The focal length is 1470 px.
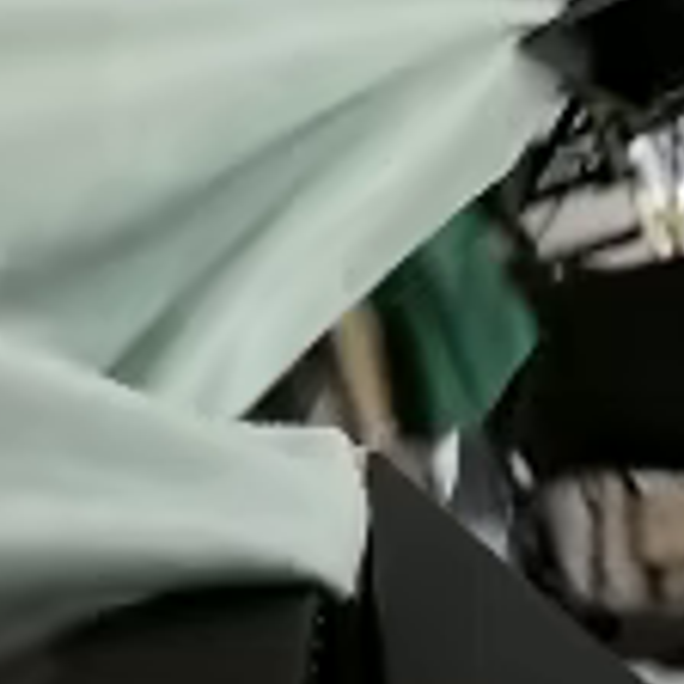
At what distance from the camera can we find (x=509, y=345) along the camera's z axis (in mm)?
1137

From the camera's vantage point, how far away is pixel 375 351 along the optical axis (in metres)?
1.050

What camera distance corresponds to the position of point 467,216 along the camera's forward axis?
3.651 ft

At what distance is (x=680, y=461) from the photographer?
218.8 cm

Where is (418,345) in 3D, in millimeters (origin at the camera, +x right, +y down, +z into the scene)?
(54, 2, 1040)

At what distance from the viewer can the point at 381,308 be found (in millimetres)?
1035

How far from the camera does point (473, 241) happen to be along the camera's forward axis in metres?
1.109

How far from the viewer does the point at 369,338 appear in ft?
3.426

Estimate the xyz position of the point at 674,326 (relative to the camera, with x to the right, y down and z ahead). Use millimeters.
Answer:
(468, -22, 2065)

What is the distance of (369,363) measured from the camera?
3.448 feet

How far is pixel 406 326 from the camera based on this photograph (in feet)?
3.394
